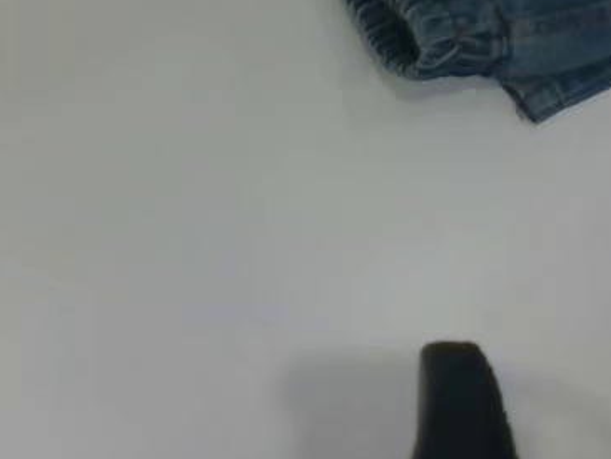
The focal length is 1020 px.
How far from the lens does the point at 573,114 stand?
1.594 ft

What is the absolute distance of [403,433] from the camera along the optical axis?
1.576ft

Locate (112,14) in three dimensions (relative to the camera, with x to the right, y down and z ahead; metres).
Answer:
(-0.099, -0.110, 0.519)

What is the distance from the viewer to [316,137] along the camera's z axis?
1.650 feet

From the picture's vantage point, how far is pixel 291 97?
0.51 metres

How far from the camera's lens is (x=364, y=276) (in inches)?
19.47

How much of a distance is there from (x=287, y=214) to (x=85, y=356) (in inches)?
4.78

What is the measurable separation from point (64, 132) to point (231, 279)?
0.12m

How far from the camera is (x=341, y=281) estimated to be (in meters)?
0.50

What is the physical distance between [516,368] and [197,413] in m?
0.15

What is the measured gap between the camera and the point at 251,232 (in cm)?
50.5

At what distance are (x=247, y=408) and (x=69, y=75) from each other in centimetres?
19.1

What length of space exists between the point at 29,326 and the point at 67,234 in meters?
0.05

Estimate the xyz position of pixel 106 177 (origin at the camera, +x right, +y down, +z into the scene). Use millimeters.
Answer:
(-102, -27, 522)

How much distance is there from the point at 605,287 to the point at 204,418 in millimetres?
198

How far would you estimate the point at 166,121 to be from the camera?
518 millimetres

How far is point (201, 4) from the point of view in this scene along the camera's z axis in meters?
0.51

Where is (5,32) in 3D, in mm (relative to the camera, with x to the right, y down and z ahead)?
(-155, -102, 528)
